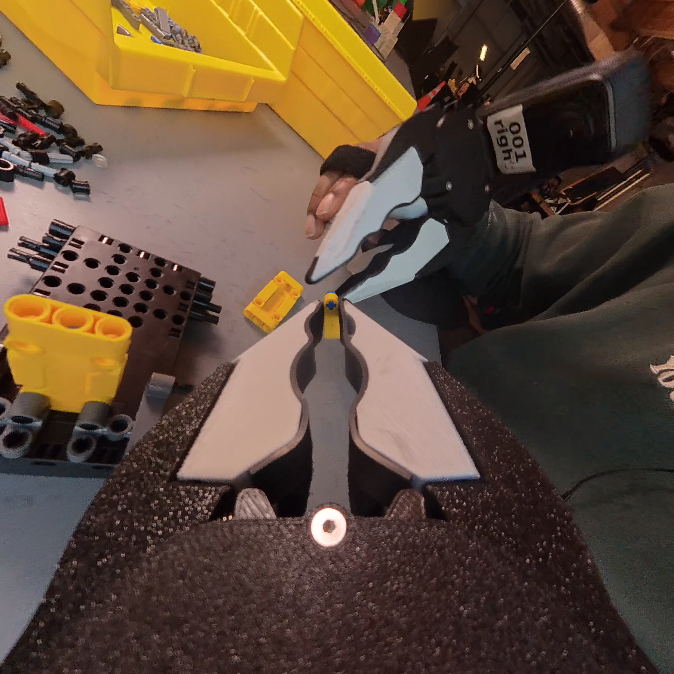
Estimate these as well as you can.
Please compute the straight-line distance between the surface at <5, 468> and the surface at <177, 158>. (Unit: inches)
9.3 inches.

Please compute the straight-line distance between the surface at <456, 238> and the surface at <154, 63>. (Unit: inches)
9.4 inches.

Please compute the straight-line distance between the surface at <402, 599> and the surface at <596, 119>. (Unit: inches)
8.2 inches.

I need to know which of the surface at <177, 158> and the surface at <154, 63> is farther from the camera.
The surface at <177, 158>.

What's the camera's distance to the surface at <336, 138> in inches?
15.4 inches.

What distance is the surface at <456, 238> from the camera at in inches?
8.5 inches.

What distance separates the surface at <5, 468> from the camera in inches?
4.0 inches.

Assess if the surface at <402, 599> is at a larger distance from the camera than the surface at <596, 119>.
No.

